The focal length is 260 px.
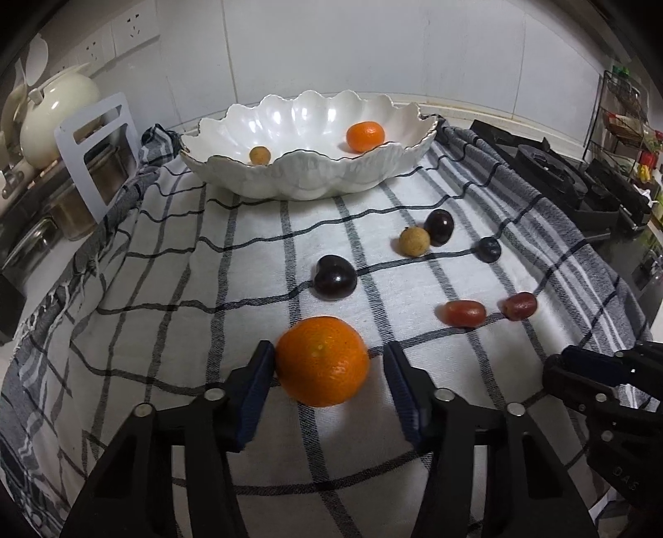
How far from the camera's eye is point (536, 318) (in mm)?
142

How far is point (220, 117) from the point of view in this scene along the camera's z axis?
1.115 ft

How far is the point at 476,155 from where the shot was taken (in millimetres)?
245

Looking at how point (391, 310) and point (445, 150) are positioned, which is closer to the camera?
point (391, 310)

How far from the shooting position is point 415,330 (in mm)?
147

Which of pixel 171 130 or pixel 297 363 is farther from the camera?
pixel 171 130

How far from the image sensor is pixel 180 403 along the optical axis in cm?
12.0

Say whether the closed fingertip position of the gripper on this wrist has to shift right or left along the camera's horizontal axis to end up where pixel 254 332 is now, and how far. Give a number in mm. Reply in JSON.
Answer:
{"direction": "left", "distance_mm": 46}

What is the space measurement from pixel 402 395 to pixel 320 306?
0.283 ft

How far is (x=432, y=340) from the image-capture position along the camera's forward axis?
14.2 cm

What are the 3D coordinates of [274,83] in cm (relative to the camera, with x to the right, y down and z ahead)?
(-8.9, -32.2, 31.6)

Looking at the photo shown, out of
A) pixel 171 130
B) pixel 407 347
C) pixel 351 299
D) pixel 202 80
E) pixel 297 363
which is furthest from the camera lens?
pixel 171 130

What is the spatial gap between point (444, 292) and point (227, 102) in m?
0.425

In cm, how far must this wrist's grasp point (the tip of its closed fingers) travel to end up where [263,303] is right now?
5.7

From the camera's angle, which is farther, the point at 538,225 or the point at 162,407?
the point at 538,225

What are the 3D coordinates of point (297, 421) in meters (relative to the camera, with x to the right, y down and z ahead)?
(-0.016, 0.072, 0.117)

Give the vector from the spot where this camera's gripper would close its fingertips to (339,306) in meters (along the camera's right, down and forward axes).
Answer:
(0.007, -0.019, 0.030)

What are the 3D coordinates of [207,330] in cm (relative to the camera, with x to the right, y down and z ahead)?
(-7.9, 3.2, 15.1)

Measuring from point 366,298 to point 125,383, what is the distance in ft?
0.589

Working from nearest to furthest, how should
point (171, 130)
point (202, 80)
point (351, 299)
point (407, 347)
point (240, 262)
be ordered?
1. point (407, 347)
2. point (351, 299)
3. point (240, 262)
4. point (202, 80)
5. point (171, 130)

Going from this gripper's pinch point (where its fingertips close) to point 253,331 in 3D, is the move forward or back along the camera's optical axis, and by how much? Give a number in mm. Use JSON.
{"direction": "forward", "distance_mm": 20}

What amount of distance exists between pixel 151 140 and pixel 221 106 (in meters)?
0.131

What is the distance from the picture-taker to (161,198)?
265mm

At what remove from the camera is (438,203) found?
0.224m

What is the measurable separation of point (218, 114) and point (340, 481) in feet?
1.598

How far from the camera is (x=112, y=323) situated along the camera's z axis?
0.155 meters
